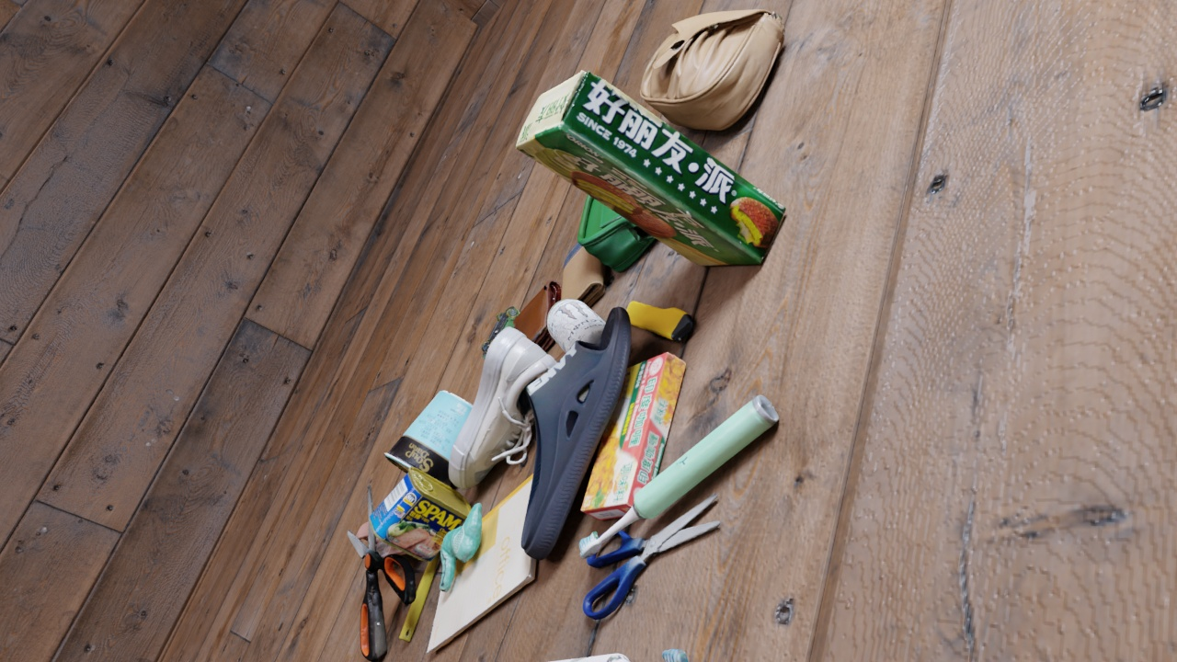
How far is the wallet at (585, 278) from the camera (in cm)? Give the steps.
Edges: (582, 246), (583, 301)
Physical size ≈ 7.3 cm
Size in pixels = √((583 − 582)² + (301 − 246)²) = 55 px
Focal length ≈ 840 px
Distance from the camera = focal length × physical size ÷ size in pixels = 840 × 7.3 ÷ 55 = 111.5 cm
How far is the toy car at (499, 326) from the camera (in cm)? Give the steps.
Edges: (517, 309), (481, 347)
Physical size ≈ 7.9 cm
Size in pixels = √((517 − 481)² + (347 − 309)²) = 52 px
Distance from the camera = focal length × physical size ÷ size in pixels = 840 × 7.9 ÷ 52 = 127.6 cm
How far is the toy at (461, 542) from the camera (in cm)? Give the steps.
Edges: (480, 503), (443, 591)
Physical size ≈ 11.3 cm
Size in pixels = √((480 − 443)² + (591 − 503)²) = 95 px
Distance from the camera = focal length × physical size ÷ size in pixels = 840 × 11.3 ÷ 95 = 99.9 cm
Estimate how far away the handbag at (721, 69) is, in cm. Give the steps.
Edges: (645, 69), (772, 69)
Physical size ≈ 15.4 cm
Size in pixels = 772 − 645 = 127 px
Distance from the camera = focal length × physical size ÷ size in pixels = 840 × 15.4 ÷ 127 = 101.9 cm
